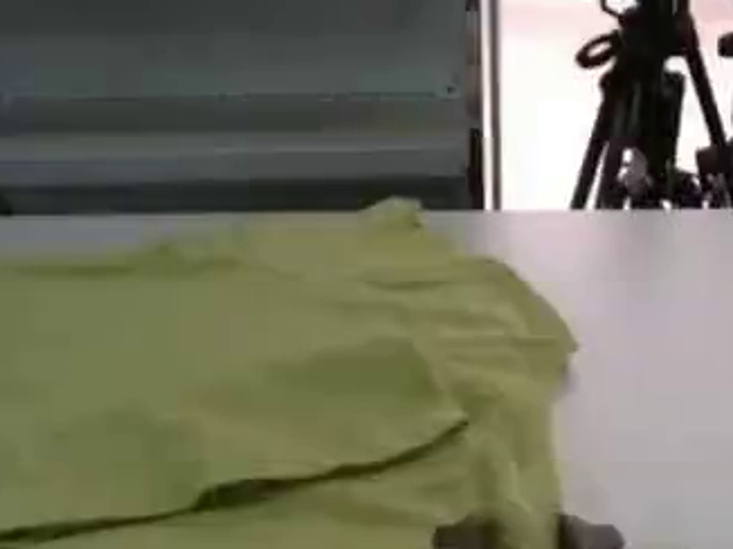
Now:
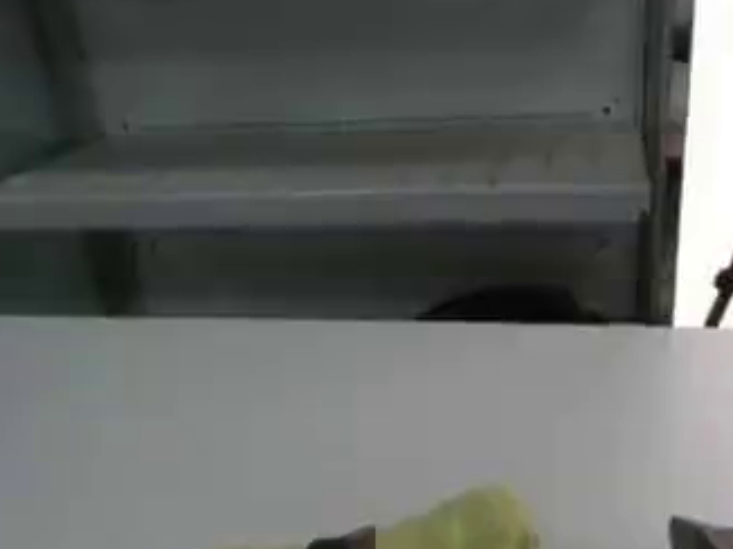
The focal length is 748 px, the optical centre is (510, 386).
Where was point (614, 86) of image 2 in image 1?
[454, 68]
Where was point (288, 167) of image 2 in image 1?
[156, 134]
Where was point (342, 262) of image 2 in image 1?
hidden
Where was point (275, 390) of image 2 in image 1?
[120, 248]
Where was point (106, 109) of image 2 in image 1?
out of view
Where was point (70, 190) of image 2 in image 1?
out of view
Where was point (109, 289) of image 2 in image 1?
out of view
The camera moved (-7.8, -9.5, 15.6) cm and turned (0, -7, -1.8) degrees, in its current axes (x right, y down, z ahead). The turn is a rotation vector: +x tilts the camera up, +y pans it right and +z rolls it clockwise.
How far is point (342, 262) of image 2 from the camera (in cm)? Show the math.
In image 1: hidden, so can't triangulate
Depth: about 124.9 cm
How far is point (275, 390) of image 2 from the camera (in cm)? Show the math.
In image 1: (120, 248)
Lens distortion: small
With the camera's turn undone = (120, 248) rotated by (0, 7, 1.8) degrees = (234, 245)
Parallax in y = 245 - 390 = -145 px
Pixels from centre = 245 - 386 = -141 px
Depth = (focal length * move down - pixels from centre * move ahead) / parallax = (748 * (-9.5) - (-141) * 15.6) / (-145) = (-7106 - (-2199.6)) / (-145) = -4906.4 / (-145) = 33.8 cm
